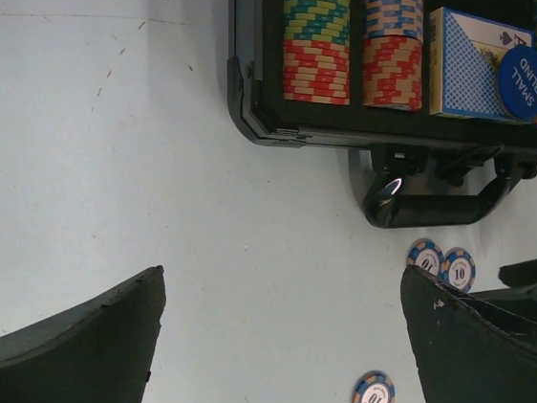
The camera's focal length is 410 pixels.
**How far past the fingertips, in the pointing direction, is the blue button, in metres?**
The approach depth from the fingertips to the blue button is about 0.18 meters.

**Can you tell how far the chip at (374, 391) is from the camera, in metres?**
Seen from the camera, the chip at (374, 391) lies at a depth of 0.32 meters.

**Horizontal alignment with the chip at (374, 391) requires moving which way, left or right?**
The chip at (374, 391) lies to the gripper's right.

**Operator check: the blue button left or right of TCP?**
Measured against the claw, the blue button lies right.

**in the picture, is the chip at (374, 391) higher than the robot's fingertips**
No.

